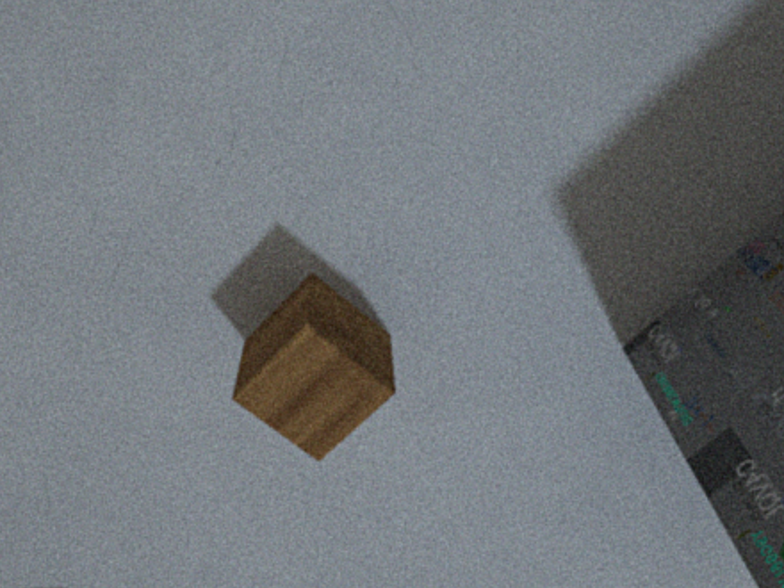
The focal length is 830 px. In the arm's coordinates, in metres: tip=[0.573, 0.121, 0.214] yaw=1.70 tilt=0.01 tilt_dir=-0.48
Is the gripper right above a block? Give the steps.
Block: at (316, 369)
Spot straight below the gripper: (328, 170)
Offset right in the image ≈ -0.002 m
Offset up in the image ≈ -0.040 m
Image right, in the arm's axes = (cos(yaw), sin(yaw)) = (cos(1.70), sin(1.70)) = (-0.129, 0.992)
Image up, in the arm's axes = (-sin(yaw), cos(yaw)) = (-0.992, -0.129)
Move = offset right · image right + offset up · image up = -0.002 · (-0.129, 0.992) + (-0.040) · (-0.992, -0.129) = (0.040, 0.003) m
New position = tip + move = (0.573, 0.121) + (0.040, 0.003) = (0.613, 0.124) m
Length of the move = √(0.040² + 0.003²) = 0.040 m
Lined up (within 0.02 m)? 0.040 ≥ 0.02, so no
